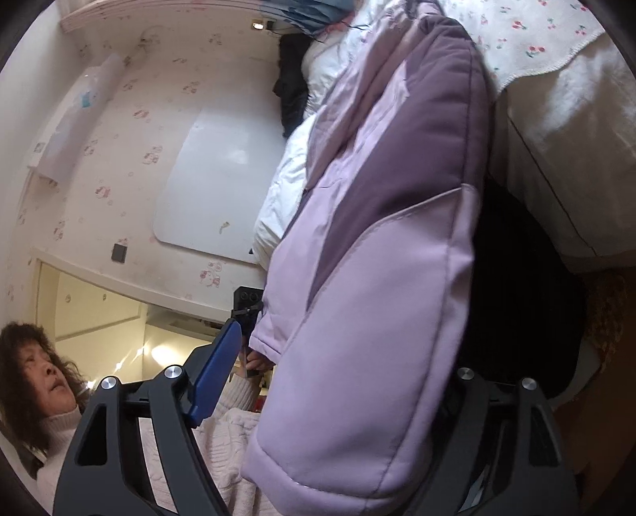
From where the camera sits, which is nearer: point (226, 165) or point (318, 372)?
point (318, 372)

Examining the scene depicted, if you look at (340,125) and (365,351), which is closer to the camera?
(365,351)

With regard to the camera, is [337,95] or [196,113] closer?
[337,95]

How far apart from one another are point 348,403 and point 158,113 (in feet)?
5.658

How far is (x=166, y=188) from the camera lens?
1141mm

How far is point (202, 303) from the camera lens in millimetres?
1249

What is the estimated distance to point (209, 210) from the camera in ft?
3.944

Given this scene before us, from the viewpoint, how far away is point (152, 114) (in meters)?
1.090

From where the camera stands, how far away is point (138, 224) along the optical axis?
44.05 inches

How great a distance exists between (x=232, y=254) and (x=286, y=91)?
94.4 centimetres

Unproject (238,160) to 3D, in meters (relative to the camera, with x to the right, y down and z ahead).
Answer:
(-0.430, -0.528, 1.215)

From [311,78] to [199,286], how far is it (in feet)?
4.125

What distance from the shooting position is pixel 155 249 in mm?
1156

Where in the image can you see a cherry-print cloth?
(529,38)

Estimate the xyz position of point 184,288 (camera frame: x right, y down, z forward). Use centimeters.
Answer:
(-73.5, 16.8, 121.6)

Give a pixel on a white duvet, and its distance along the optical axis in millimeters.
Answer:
[286, 190], 836 millimeters

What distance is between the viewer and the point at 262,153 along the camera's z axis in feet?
4.060

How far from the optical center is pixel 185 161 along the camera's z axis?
1158 mm

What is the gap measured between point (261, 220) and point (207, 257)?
0.514 metres
